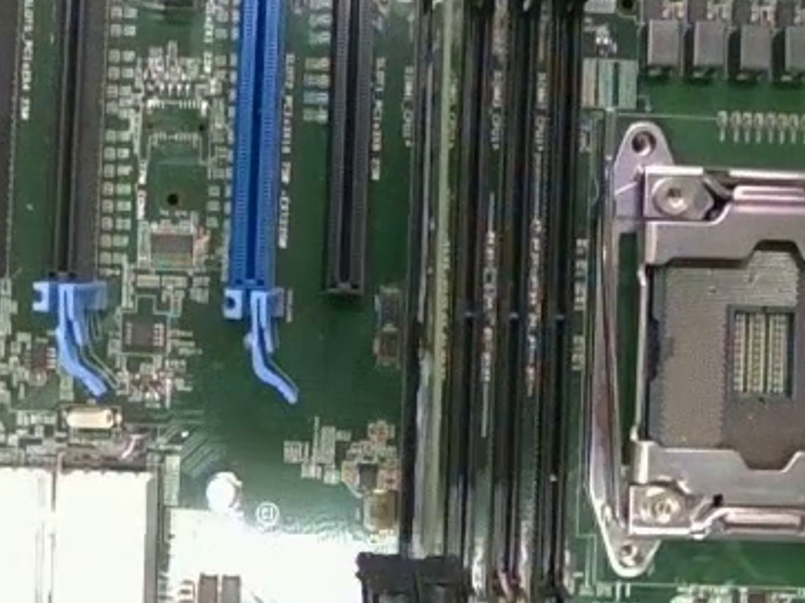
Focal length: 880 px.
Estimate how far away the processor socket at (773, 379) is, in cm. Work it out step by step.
True span ≈ 8.3 cm
Edge pixels: (769, 539), (779, 171)
Span in the image = √((779 - 769)² + (539 - 171)²) = 368 px
Distance from the camera = focal length · true span / span in the image = 880 · 8.3 / 368 = 19.8 cm
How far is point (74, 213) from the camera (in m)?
0.193
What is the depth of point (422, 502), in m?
0.196
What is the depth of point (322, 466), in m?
0.198
